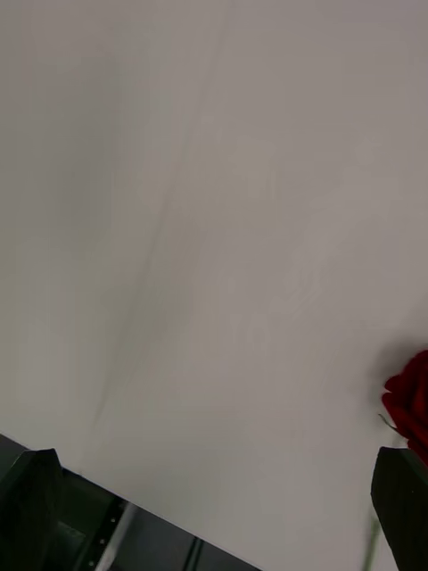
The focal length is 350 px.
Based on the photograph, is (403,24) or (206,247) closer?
(403,24)

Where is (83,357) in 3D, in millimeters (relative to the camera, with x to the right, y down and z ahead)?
(-124, 69, 344)

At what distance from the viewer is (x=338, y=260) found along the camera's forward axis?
0.822 feet

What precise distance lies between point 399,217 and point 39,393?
38.0 centimetres

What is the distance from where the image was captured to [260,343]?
290mm

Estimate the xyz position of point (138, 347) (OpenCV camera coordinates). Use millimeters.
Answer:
(-65, 56, 322)

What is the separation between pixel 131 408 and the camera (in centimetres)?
35.3

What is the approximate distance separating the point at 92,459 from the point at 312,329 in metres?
0.296

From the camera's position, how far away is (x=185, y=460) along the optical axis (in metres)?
0.362

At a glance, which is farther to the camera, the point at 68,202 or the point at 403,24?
the point at 68,202

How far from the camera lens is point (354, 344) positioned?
271 millimetres

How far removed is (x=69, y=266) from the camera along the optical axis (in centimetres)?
30.8

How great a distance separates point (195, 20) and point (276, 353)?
0.243 metres

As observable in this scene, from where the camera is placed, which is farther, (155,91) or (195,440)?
(195,440)

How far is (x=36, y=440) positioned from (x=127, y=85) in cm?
39.2

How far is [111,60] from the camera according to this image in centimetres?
23.8

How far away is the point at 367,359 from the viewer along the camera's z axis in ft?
0.895

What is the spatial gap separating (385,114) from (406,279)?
0.109 m

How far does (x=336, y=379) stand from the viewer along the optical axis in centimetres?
28.5

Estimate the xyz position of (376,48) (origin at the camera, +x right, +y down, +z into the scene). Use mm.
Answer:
(97, -138, 201)

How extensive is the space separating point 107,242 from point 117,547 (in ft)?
2.012
